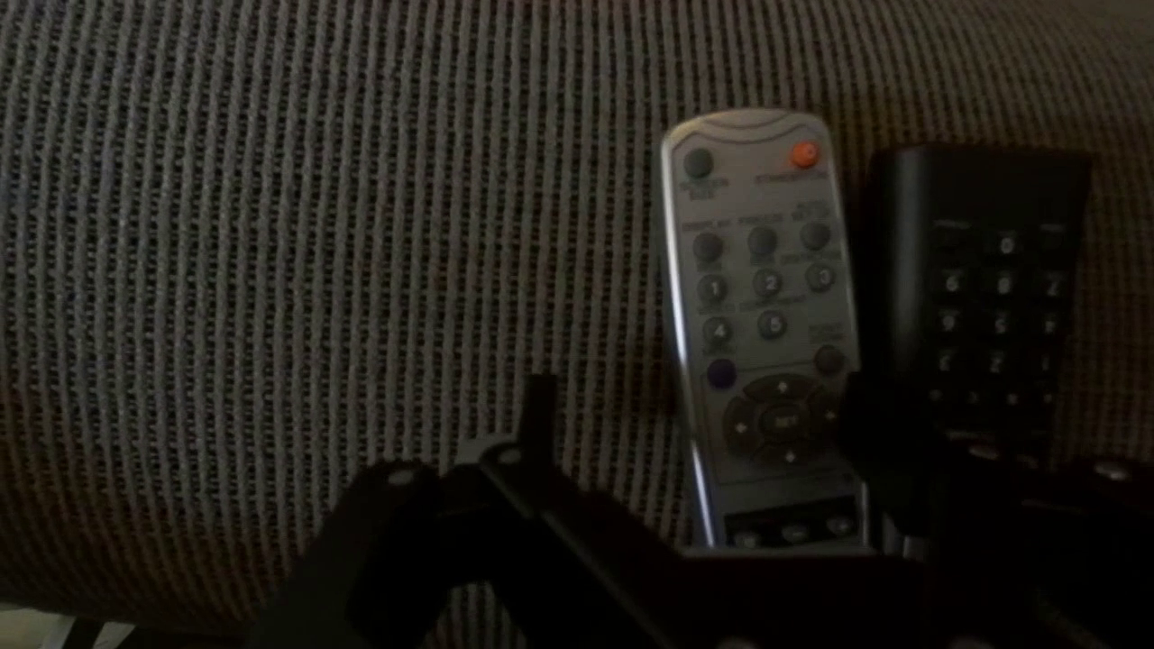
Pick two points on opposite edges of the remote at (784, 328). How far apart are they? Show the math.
Real size ~ 5.0 cm
Opposite edges: (666, 342), (854, 320)
Apparent size = sqrt((854 - 666)**2 + (342 - 320)**2) = 189 px
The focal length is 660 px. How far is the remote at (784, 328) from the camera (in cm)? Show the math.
Distance = focal length * real size / apparent size = 660 * 5.0 / 189 = 17.5 cm
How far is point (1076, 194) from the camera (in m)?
0.166
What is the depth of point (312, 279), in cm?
17.8
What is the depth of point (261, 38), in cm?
18.0
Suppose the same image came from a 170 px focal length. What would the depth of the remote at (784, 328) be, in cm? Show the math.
Distance = focal length * real size / apparent size = 170 * 5.0 / 189 = 4.5 cm
